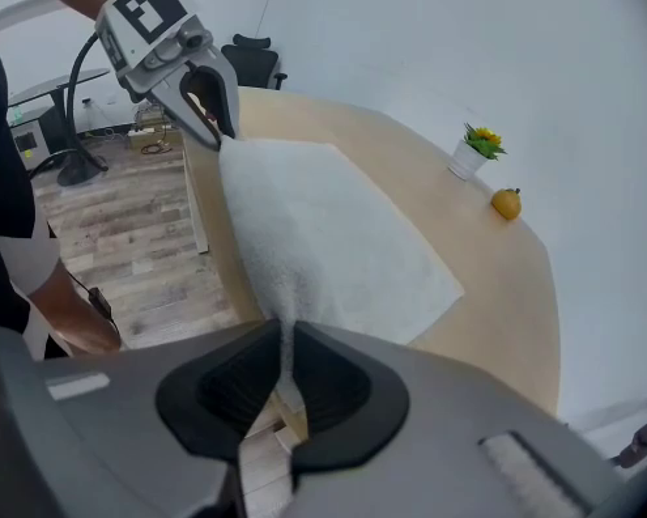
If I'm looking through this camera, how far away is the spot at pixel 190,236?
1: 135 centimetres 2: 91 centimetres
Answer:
2
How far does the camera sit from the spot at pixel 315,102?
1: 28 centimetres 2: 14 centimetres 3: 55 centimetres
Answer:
3
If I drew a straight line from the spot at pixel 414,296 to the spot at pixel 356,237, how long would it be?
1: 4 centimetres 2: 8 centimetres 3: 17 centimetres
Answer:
2
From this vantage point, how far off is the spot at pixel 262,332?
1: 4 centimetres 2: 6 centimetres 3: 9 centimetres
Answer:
3
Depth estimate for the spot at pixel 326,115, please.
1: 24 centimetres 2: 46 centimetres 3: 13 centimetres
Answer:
2
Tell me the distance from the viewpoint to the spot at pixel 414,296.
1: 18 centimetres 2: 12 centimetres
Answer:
1
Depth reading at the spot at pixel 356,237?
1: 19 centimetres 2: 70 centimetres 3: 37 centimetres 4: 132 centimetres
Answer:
1
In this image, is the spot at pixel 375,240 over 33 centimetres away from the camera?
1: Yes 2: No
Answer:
2
